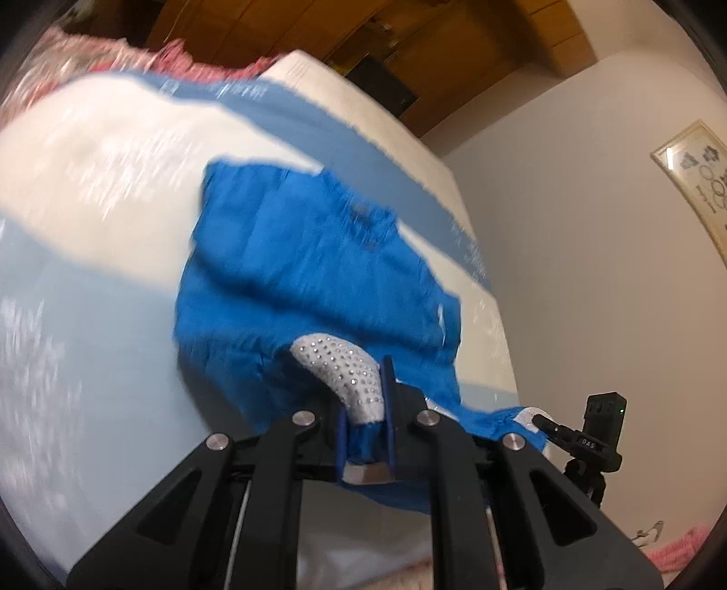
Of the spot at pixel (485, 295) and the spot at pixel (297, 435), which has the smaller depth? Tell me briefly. I'd say the spot at pixel (297, 435).
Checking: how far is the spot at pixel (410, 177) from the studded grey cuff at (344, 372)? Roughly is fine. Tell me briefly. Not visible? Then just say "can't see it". Roughly 78 cm.
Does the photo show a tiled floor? No
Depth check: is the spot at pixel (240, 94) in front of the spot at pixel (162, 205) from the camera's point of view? No
